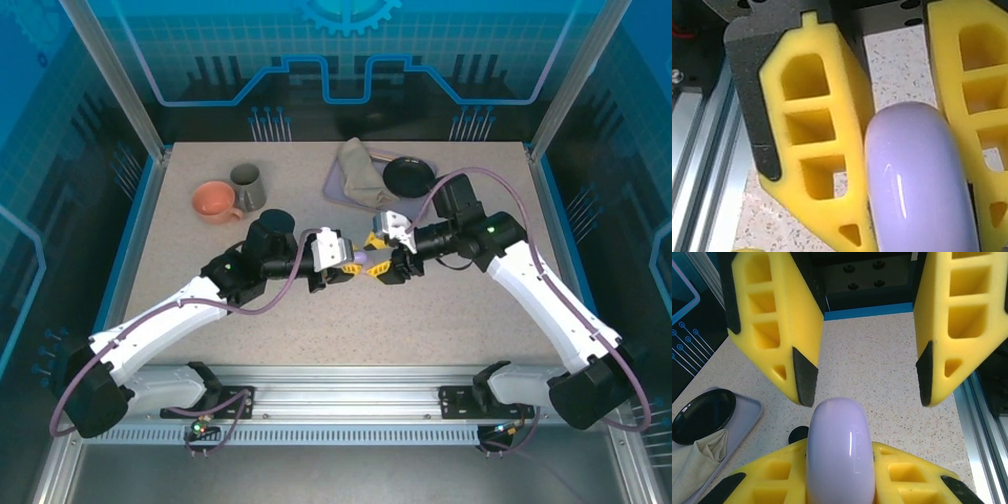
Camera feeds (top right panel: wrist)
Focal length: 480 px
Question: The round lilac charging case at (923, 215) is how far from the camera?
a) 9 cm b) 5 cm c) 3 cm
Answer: a

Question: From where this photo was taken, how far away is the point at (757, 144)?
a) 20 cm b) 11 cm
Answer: b

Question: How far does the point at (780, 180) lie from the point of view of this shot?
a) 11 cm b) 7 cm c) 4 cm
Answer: a

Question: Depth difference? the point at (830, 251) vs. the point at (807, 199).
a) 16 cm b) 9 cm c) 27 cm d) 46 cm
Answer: c

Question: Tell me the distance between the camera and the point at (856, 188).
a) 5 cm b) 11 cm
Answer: b

